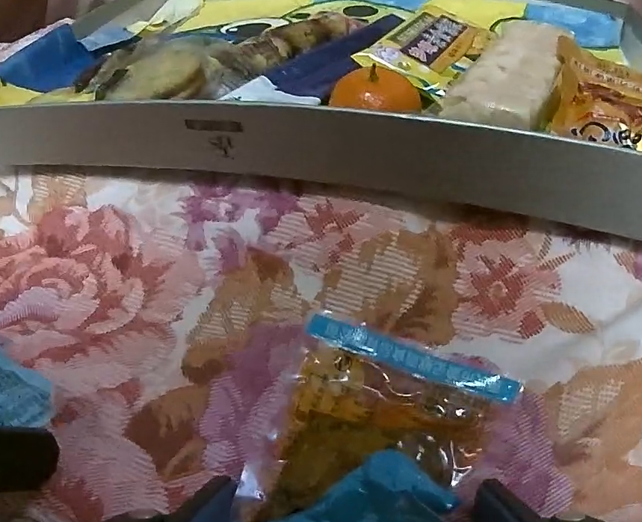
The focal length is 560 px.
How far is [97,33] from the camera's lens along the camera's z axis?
1.119ft

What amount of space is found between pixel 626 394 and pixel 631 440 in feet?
0.06

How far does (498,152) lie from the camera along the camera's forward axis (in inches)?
6.99

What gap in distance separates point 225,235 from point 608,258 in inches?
5.97

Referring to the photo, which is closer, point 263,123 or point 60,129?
point 263,123

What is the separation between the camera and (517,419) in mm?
166

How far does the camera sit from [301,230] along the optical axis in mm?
221

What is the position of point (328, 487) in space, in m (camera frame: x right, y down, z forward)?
(0.001, 0.055, 0.128)

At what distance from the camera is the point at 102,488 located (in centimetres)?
15.2

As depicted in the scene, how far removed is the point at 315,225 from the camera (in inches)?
8.64

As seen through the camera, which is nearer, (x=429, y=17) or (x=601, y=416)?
(x=601, y=416)

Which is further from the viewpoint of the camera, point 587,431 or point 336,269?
point 336,269

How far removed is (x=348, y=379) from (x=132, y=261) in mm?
127

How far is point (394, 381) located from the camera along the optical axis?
0.15 meters

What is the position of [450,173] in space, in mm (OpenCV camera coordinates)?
(44, -31, 190)

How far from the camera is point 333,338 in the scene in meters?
0.16

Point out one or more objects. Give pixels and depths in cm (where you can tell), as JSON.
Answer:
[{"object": "mandarin", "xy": [374, 90], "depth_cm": 20.8}, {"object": "grey tray", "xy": [424, 158], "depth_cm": 18.9}, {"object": "clear orange-filled packet", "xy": [389, 425]}]

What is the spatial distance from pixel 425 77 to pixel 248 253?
11.2 centimetres
